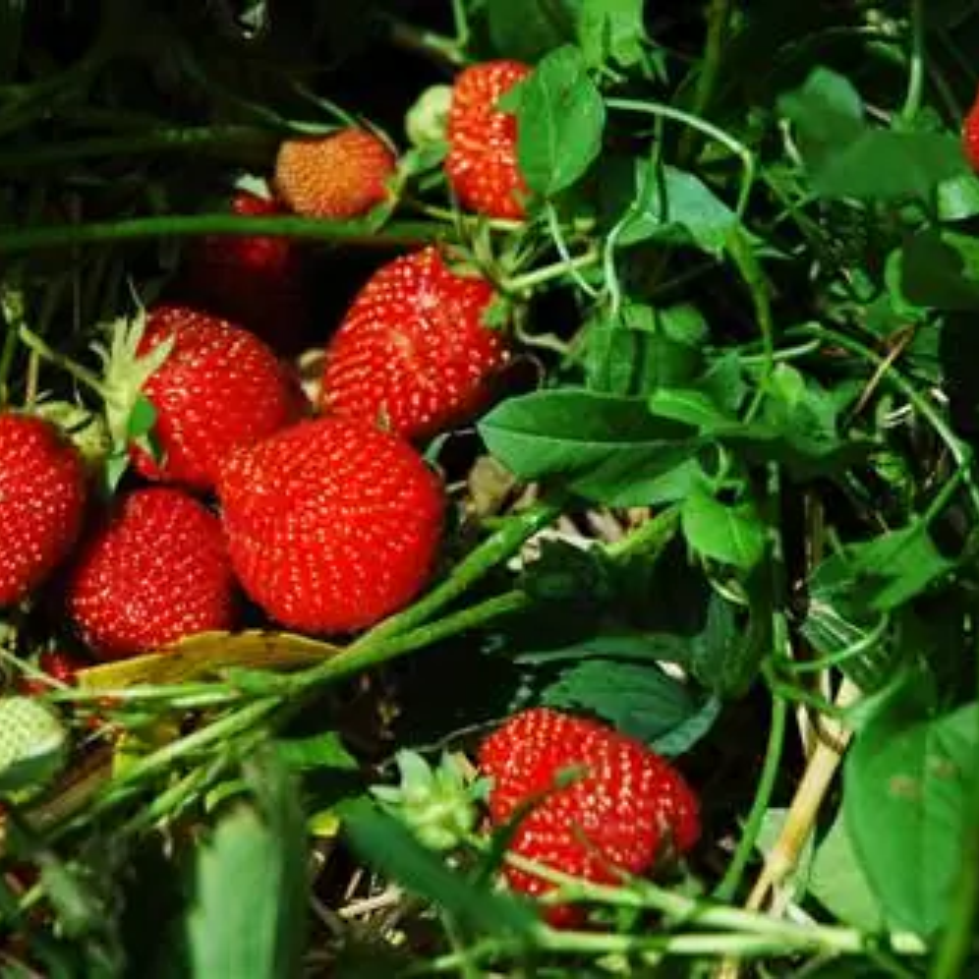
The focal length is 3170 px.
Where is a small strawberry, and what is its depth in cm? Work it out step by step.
Pixel: (331, 523)
Edge pixels: (222, 502), (437, 541)
Size in the image = √((437 − 222)² + (541 − 502)²) = 219 px
True size ≈ 3.3 cm
Depth = focal length × true size / size in the image = 3170 × 3.3 / 219 = 47.8 cm
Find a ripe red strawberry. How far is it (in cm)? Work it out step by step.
Pixel: (588, 806)
Edge pixels: (482, 753), (688, 847)
Size in the image = √((688 − 482)² + (847 − 753)²) = 226 px
True size ≈ 3.4 cm
Depth = focal length × true size / size in the image = 3170 × 3.4 / 226 = 47.7 cm
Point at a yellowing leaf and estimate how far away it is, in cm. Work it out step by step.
Pixel: (210, 659)
Edge pixels: (78, 676), (337, 647)
Size in the image = √((337 − 78)² + (676 − 647)²) = 261 px
True size ≈ 4.0 cm
Depth = focal length × true size / size in the image = 3170 × 4.0 / 261 = 48.6 cm
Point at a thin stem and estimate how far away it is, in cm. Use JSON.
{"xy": [145, 234], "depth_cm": 50.2}
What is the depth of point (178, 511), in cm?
50.4
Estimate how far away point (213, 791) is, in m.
0.476
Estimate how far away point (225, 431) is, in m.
0.504
